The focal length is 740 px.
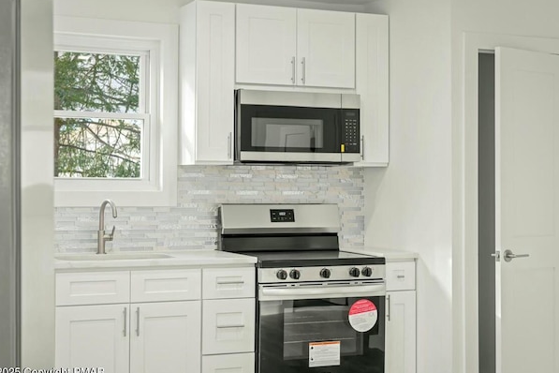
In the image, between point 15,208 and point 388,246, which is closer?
point 15,208

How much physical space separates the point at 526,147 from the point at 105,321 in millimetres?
2419

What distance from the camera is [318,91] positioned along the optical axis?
4333 millimetres

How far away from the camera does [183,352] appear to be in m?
3.76

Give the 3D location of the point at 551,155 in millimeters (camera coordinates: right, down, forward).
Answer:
(1543, -178, 4158)

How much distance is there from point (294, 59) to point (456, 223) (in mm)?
1311

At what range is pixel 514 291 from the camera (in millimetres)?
3969

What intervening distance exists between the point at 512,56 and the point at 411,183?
0.90 meters

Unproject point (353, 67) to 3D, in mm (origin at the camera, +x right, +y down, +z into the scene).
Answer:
(441, -706, 4387)

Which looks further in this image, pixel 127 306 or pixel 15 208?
pixel 127 306

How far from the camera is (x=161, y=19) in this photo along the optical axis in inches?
169

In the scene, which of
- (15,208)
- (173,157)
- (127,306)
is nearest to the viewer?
(15,208)

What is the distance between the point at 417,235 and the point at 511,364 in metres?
0.86

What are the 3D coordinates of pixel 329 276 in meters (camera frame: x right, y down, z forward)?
(0.27, 0.48, 3.93)

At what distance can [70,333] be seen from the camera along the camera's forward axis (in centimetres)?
356

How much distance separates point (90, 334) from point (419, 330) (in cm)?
182

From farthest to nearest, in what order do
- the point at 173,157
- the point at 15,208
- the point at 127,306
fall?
the point at 173,157 → the point at 127,306 → the point at 15,208

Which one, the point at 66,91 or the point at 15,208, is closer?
the point at 15,208

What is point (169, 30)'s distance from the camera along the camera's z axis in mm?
4302

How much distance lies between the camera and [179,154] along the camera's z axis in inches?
170

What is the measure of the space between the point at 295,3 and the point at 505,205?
5.87 feet

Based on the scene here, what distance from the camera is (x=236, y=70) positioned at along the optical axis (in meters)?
4.15

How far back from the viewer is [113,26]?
4190 mm
